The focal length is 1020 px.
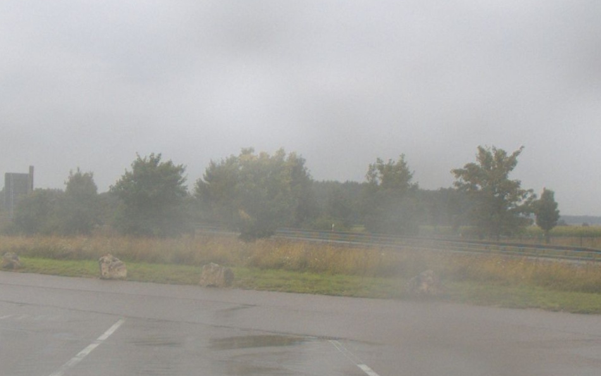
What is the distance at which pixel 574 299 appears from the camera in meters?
21.9

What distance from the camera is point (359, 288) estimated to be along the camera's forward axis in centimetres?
2516

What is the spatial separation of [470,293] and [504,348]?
8.74 meters

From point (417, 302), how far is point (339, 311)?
2.71m

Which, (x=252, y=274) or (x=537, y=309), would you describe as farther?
(x=252, y=274)

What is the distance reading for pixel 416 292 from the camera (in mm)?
23260

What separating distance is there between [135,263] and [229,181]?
3030cm

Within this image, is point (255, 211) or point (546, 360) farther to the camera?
point (255, 211)

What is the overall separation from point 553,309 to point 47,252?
21.5 metres

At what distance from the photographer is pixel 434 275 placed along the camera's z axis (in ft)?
75.8

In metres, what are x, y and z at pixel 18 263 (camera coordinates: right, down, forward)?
(-9.50, 2.39, 33.65)

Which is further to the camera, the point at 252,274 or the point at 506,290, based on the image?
the point at 252,274

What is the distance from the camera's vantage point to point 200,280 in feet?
90.8

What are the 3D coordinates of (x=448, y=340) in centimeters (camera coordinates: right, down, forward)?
(225, 222, 1588)

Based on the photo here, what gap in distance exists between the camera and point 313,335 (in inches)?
661

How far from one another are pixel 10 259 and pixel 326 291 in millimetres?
13682

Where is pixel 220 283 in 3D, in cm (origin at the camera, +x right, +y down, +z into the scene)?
(-210, 242, 2687)

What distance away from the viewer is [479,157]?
75.9 m

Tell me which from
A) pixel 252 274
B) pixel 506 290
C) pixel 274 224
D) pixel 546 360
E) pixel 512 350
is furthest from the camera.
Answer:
pixel 274 224

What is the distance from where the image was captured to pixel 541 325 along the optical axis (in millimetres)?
17690

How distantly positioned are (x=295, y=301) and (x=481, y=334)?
22.2 ft

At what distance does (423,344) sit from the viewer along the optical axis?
50.5ft

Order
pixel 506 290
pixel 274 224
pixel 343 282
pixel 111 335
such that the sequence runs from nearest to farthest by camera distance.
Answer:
pixel 111 335 < pixel 506 290 < pixel 343 282 < pixel 274 224
